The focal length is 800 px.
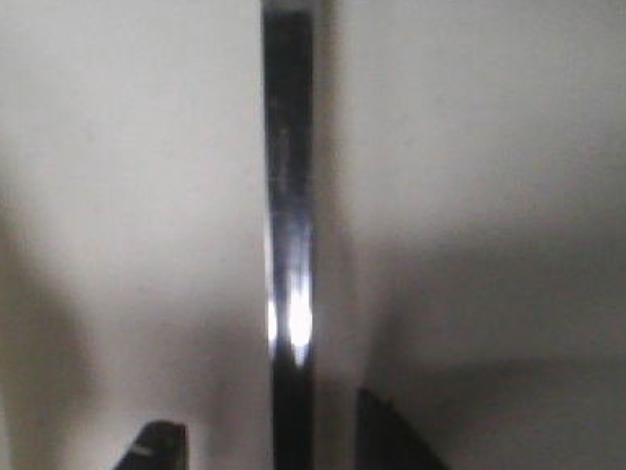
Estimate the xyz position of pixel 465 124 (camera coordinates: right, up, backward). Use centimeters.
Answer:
(2.1, 1.5, -11.5)

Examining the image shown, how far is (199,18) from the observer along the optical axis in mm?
120

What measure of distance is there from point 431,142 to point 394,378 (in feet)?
0.119

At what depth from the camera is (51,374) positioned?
136 millimetres

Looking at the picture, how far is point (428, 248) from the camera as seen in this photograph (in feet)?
0.390

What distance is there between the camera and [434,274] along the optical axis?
0.119 meters

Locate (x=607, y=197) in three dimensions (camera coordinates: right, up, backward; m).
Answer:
(0.040, 0.005, -0.112)

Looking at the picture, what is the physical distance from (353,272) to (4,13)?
69 millimetres

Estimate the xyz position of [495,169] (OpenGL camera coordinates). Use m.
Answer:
(0.025, 0.009, -0.115)

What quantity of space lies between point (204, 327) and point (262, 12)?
50 mm

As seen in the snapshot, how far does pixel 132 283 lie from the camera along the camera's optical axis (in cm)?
13.1

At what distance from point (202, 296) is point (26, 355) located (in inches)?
1.36

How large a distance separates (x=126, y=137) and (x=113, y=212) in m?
0.012

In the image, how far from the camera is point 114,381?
5.29 inches

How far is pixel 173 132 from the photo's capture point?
12.5 cm

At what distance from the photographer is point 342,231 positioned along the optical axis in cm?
12.1

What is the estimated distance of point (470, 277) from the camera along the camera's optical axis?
11.8 cm
